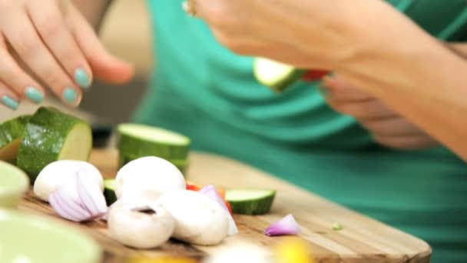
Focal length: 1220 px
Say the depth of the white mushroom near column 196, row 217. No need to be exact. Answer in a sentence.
In this image, the depth of the white mushroom near column 196, row 217 is roughly 76 cm.
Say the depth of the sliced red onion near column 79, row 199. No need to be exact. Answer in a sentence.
In this image, the depth of the sliced red onion near column 79, row 199 is roughly 78 cm.
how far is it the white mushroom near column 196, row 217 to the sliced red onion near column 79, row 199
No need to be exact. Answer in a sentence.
The distance of the white mushroom near column 196, row 217 from the sliced red onion near column 79, row 199 is about 8 cm.
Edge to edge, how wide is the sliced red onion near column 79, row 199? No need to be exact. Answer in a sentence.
The sliced red onion near column 79, row 199 is roughly 4 cm across.
